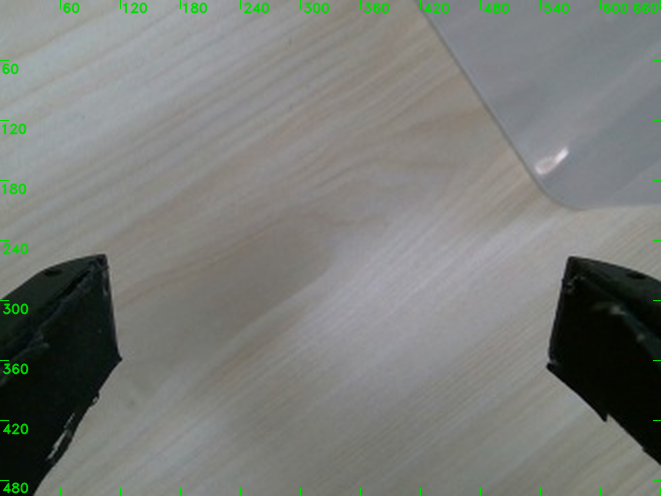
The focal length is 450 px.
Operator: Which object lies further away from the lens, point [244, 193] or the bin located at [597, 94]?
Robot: bin located at [597, 94]
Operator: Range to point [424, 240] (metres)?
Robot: 0.198
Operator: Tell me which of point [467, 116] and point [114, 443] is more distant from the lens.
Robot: point [467, 116]
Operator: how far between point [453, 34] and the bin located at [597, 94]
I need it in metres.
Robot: 0.074
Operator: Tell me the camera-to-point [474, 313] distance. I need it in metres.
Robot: 0.203
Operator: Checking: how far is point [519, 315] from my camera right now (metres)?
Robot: 0.208
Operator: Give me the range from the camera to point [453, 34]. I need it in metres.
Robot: 0.201
